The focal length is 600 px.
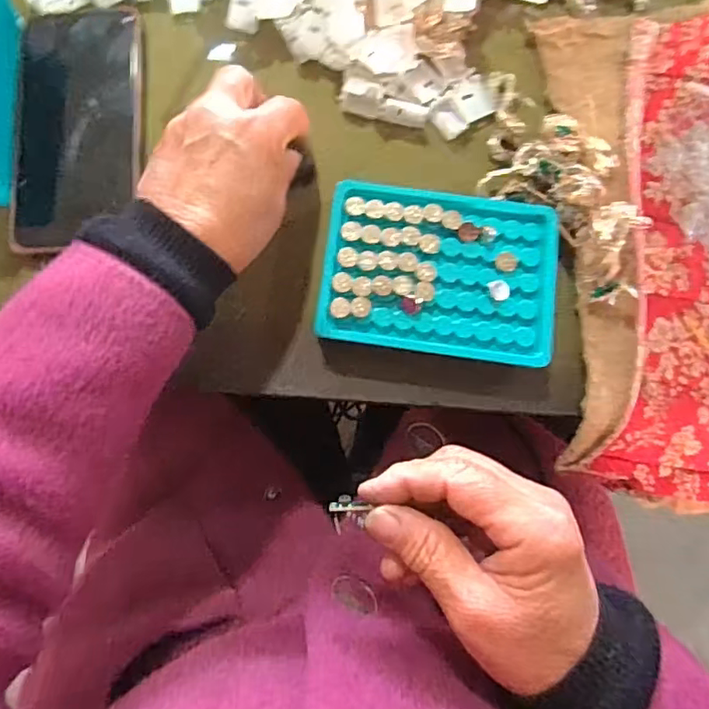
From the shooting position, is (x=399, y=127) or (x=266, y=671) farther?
(x=399, y=127)

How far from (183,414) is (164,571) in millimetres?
117

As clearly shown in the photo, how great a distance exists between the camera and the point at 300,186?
365 millimetres

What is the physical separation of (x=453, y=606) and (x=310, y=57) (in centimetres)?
33.3

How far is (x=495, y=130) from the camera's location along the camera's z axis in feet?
1.231

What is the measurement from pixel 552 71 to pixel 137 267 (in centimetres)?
29.7

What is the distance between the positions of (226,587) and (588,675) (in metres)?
0.223

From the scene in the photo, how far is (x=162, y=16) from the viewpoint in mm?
379

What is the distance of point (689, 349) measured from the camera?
359 millimetres

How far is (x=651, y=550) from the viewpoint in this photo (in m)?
1.069

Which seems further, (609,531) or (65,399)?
(609,531)

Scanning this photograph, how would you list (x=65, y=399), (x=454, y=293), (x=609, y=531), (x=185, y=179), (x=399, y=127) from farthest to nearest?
(x=609, y=531)
(x=399, y=127)
(x=454, y=293)
(x=185, y=179)
(x=65, y=399)

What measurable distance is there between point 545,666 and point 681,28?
382 millimetres

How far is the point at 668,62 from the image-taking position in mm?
381

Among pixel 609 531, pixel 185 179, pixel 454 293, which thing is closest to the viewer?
pixel 185 179

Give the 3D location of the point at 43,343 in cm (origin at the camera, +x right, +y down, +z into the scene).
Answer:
(-13.4, -0.7, 25.0)

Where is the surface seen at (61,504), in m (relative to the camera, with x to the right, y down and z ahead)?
(-0.125, 0.061, 0.256)

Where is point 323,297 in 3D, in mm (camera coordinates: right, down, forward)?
(-19, -35, 338)

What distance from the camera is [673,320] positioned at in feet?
1.186

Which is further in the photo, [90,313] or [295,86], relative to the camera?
[295,86]

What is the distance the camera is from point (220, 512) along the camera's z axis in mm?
435

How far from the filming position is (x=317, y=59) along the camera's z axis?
1.249 feet

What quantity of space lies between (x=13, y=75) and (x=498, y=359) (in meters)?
0.345
